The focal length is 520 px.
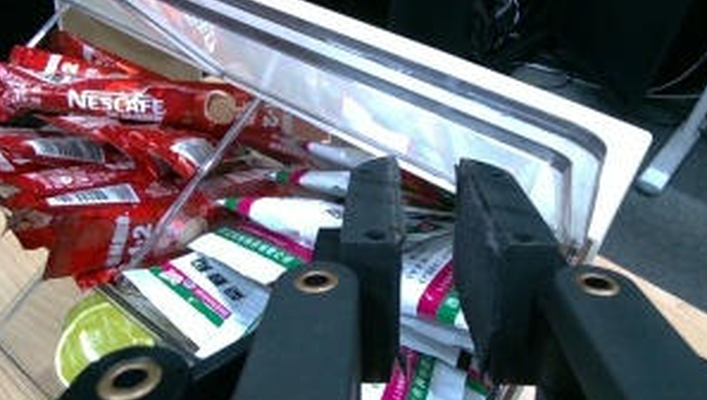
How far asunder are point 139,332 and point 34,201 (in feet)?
0.463

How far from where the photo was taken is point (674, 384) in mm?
53

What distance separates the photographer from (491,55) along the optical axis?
5.745ft

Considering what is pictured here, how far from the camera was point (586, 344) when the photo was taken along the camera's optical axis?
61mm

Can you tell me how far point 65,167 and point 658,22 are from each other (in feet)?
5.040

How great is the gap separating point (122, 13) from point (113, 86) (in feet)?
0.117

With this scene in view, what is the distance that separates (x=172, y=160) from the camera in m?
0.194

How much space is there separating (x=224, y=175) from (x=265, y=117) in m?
0.034

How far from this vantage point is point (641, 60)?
4.689 feet

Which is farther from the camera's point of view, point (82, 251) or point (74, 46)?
point (74, 46)

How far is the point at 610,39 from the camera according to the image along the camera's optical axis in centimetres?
156.2

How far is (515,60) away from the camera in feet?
6.056

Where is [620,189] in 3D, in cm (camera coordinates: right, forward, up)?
(8.2, 15.3, 0.3)

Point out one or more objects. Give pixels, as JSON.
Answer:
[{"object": "clear wall", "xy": [567, 179]}]

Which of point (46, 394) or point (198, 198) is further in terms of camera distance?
point (46, 394)

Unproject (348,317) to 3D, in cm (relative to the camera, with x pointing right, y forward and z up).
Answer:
(0.0, 6.6, -1.5)

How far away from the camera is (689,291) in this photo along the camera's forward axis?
118.3 cm

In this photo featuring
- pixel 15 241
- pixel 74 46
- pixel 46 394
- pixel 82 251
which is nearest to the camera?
pixel 82 251
